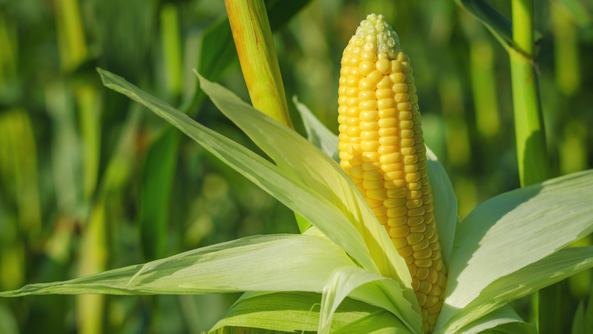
Work out how far the corn leaf seen at <257, 173> is from the camera's viewpoint. [centimetres] No need to be exact.
29
